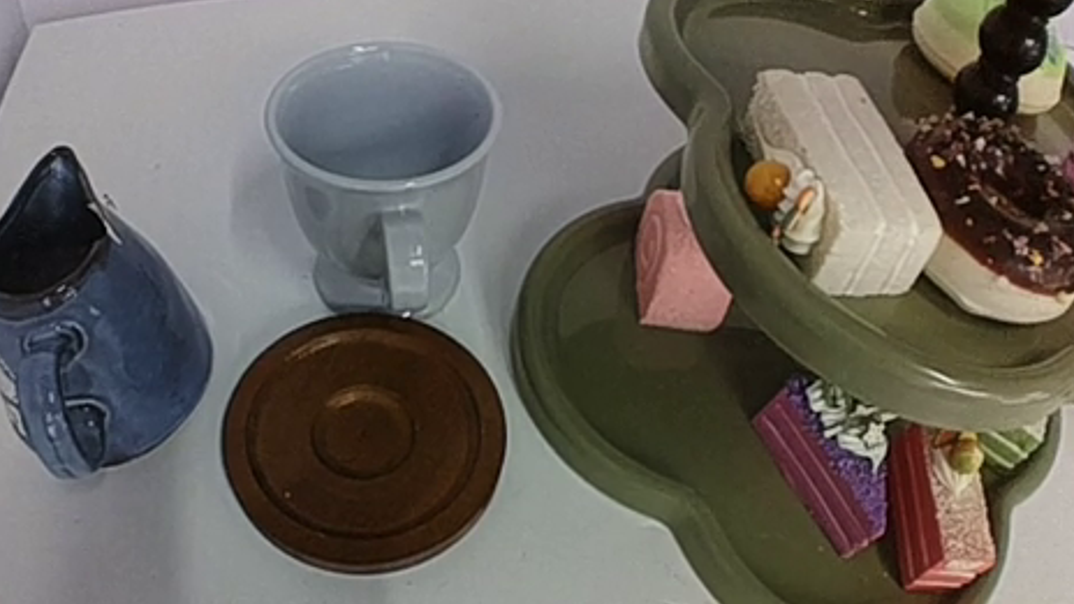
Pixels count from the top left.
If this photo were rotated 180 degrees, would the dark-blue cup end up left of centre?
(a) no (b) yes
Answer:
(a) no
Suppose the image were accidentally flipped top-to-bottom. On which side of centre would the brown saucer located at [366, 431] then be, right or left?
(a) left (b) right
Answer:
(a) left
